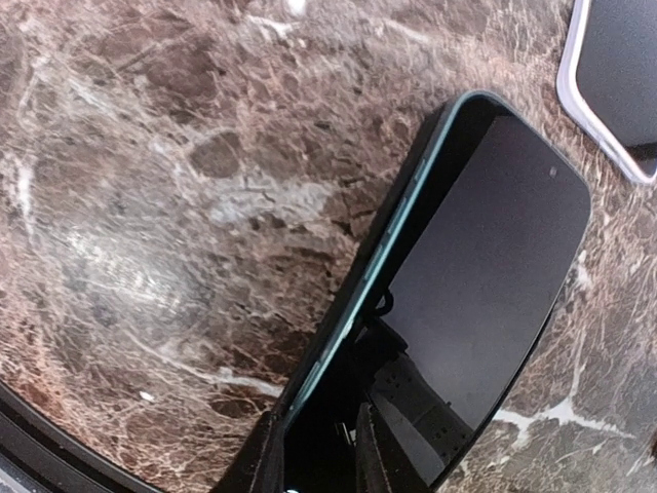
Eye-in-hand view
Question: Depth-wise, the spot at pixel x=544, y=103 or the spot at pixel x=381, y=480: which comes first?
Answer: That's the spot at pixel x=381, y=480.

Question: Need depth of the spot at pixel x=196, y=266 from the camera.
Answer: I'd estimate 10.8 cm.

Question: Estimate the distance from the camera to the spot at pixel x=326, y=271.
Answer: 11.3 cm.

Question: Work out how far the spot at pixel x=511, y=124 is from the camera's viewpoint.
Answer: It's roughly 9.4 cm from the lens.

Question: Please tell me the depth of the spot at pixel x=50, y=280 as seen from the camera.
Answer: Looks like 10.3 cm.

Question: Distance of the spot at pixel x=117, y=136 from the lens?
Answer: Approximately 10.2 cm.

